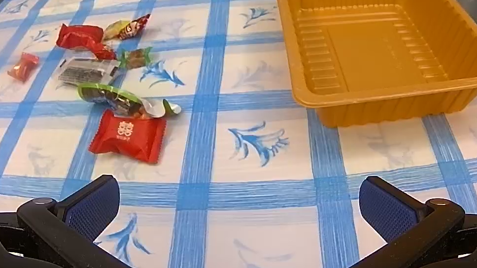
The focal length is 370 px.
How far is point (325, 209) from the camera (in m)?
0.28
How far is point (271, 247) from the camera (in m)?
0.26
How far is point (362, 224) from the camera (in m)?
0.26
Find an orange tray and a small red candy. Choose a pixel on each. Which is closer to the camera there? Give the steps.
Orange tray: pixel (378, 42), depth: about 42.2 cm
Small red candy: pixel (132, 137), depth: about 32.7 cm
Compare the depths: 32.7 < 42.2
Answer: small red candy
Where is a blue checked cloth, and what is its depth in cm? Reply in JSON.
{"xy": [250, 191], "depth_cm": 29.7}
